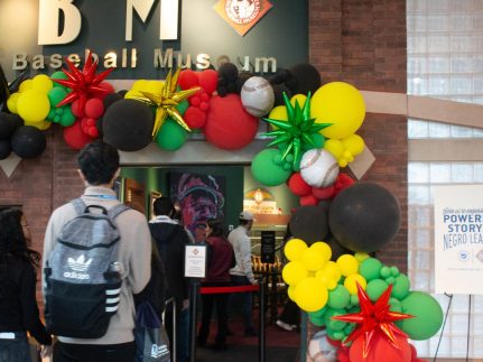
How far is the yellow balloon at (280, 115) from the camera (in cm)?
536.7
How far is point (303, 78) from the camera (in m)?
5.566
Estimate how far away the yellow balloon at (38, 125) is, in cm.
586.9
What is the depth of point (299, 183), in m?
5.332
